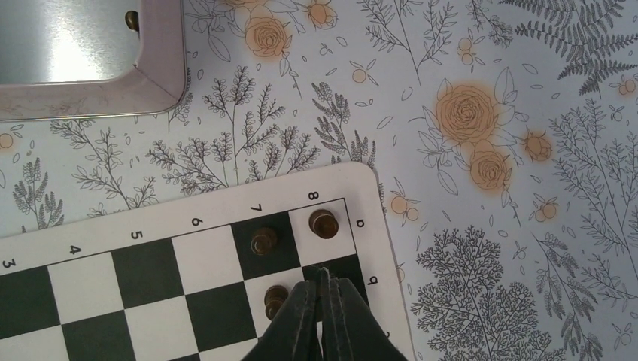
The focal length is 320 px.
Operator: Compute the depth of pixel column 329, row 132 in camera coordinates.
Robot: 21.1 cm.
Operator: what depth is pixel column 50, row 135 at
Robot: The depth is 19.6 cm.
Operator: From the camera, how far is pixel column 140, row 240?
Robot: Estimated at 19.8 cm.
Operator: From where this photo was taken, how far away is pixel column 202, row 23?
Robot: I'd estimate 20.5 cm.
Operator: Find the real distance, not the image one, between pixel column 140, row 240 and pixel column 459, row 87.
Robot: Estimated: 23.0 cm.
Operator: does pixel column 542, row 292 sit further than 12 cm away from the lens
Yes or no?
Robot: yes
